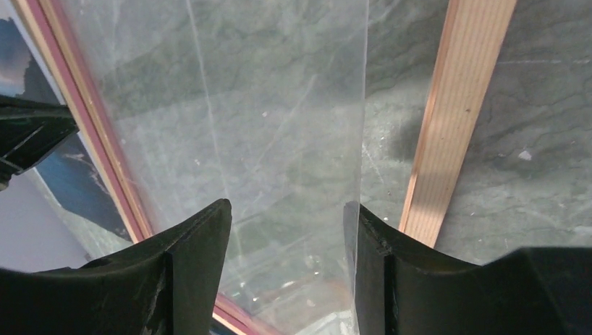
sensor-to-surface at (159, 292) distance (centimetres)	7.5
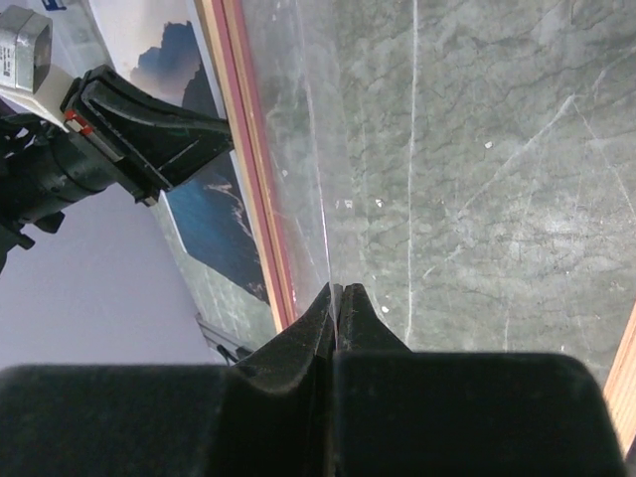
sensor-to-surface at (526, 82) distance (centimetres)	17.8
